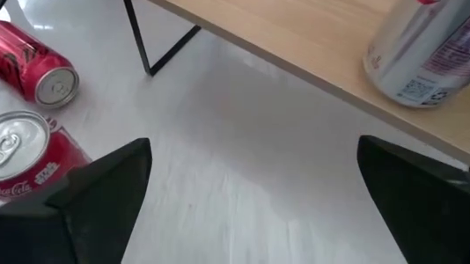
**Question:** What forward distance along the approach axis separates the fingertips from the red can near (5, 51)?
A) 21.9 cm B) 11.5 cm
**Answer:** A

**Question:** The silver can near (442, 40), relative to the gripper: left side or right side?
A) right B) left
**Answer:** A

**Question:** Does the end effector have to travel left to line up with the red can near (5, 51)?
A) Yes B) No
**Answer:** A

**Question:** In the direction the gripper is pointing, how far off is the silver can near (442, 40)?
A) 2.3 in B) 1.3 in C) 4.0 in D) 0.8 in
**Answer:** A

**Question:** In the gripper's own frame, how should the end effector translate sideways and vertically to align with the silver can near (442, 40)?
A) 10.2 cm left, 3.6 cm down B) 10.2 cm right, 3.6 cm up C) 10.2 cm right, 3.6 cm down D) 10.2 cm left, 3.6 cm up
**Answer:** B

